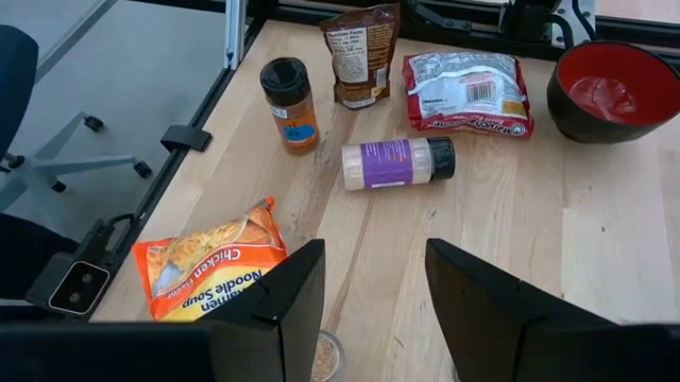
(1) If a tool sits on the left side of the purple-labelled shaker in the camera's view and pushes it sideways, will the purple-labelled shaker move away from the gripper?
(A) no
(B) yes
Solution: B
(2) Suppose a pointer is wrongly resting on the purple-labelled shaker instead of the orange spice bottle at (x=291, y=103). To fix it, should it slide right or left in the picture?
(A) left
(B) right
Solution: A
